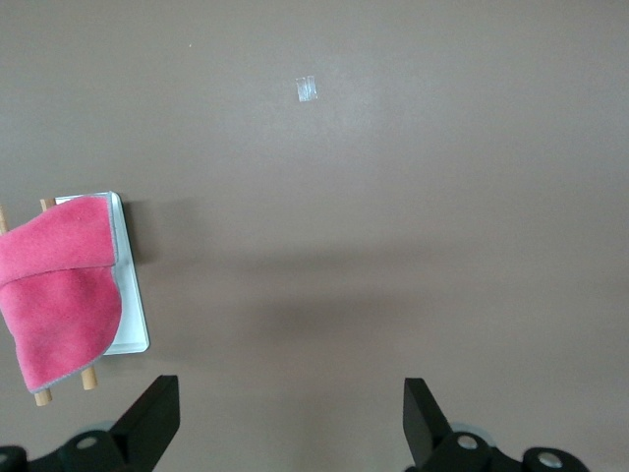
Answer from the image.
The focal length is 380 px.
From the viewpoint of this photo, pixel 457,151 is 51.7 cm away.
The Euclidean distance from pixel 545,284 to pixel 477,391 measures 19.2 cm.
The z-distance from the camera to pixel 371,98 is 50.6 cm.
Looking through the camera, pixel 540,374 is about 57.4 cm away.
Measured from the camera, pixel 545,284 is 54.8 cm away.
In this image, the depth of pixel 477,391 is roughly 58.1 cm.
